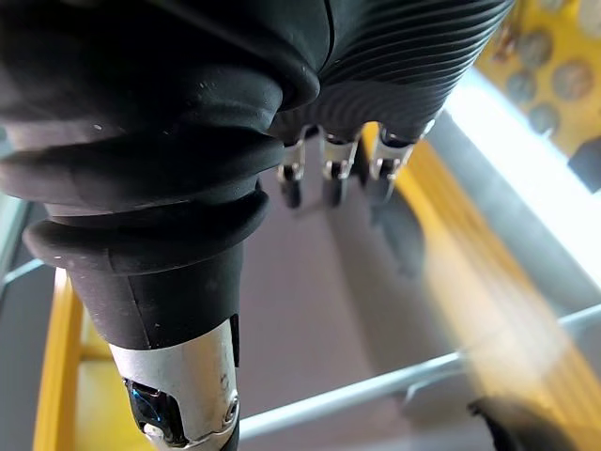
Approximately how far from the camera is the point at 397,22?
6.8cm

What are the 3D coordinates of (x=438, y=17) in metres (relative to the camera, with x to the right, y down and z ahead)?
(0.035, -0.053, 0.067)

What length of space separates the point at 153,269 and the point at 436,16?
0.290 feet

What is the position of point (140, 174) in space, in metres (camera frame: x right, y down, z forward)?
(-0.027, -0.011, 0.050)

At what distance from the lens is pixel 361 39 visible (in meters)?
0.071

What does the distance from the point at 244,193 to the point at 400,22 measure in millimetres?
56

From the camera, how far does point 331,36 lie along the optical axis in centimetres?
6.3

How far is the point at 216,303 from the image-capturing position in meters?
0.082

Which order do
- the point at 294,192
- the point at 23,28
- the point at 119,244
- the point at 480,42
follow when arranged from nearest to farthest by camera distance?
1. the point at 23,28
2. the point at 119,244
3. the point at 480,42
4. the point at 294,192

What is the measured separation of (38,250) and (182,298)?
0.032 metres

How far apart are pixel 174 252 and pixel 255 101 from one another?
3.8 centimetres

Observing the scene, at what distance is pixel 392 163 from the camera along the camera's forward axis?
0.163 meters

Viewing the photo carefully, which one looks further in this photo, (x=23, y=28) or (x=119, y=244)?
(x=119, y=244)

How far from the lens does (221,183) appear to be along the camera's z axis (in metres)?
0.061

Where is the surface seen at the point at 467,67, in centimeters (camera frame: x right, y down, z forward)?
(5.8, -5.6, 9.4)

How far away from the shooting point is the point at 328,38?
0.063 metres

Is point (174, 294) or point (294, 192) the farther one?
point (294, 192)

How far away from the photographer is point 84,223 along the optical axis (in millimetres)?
61

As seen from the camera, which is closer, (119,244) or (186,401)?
(119,244)

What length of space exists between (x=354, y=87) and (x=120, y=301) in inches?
3.69

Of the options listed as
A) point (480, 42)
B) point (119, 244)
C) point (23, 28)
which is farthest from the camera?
point (480, 42)

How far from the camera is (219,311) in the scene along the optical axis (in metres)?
0.085

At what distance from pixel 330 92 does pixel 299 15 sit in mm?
42
